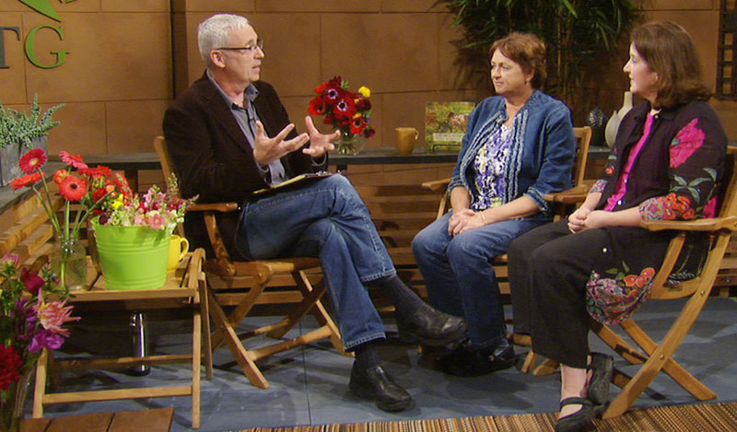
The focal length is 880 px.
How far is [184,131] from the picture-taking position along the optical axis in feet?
11.5

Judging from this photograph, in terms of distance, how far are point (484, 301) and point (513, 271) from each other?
231 millimetres

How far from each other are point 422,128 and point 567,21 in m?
1.11

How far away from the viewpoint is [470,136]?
391cm

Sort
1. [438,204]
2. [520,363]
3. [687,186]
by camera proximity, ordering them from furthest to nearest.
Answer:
[438,204] → [520,363] → [687,186]

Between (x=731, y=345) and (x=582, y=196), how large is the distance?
1089mm

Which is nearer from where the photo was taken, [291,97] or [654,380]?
[654,380]

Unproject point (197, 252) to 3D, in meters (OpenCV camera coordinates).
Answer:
(-0.68, 0.15, 3.51)

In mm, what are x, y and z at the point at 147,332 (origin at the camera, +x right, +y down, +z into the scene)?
(-1036, 549, 4148)

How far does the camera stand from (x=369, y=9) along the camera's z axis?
212 inches

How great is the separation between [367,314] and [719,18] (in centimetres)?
316

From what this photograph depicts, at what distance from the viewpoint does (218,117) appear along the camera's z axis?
3582 mm

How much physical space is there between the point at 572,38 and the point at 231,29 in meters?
2.50

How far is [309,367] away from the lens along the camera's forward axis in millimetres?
3785

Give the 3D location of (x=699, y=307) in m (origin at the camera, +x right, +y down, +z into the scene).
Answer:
(1.22, 0.34, 3.26)

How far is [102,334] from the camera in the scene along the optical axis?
14.0ft

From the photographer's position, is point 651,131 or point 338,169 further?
point 338,169

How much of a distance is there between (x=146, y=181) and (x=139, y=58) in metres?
0.73

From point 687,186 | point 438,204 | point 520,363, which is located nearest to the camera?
point 687,186

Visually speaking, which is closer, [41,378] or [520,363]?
[41,378]

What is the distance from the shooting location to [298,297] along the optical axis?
14.8ft

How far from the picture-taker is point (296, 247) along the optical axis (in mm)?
3551

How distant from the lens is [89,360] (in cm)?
350
